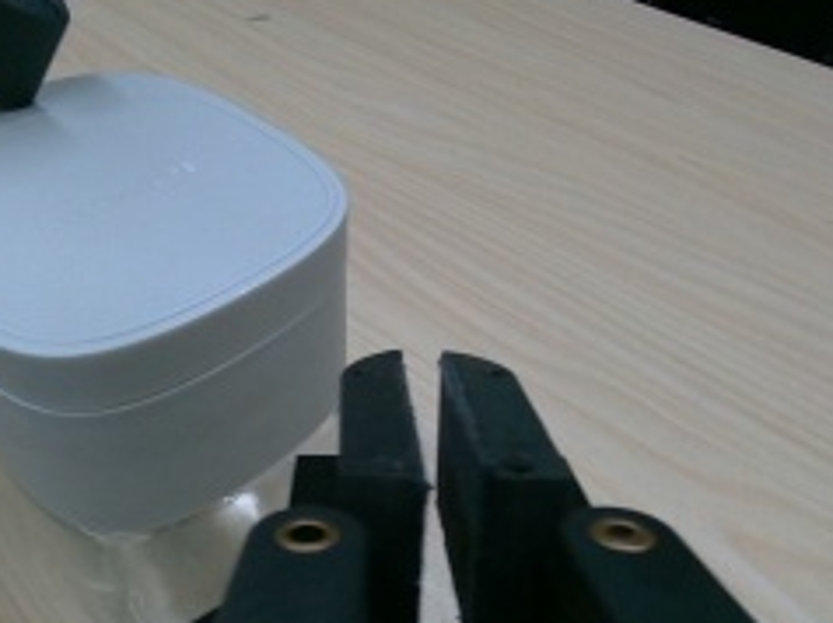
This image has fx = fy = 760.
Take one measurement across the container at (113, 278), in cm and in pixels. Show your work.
Physical size ≈ 9.7 cm
Edge pixels: (49, 85), (251, 481)
Size in the image = √((251 − 49)² + (481 − 85)²) = 445 px
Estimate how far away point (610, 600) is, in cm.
5.9
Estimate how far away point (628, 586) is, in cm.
6.1
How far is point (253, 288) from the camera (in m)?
0.123
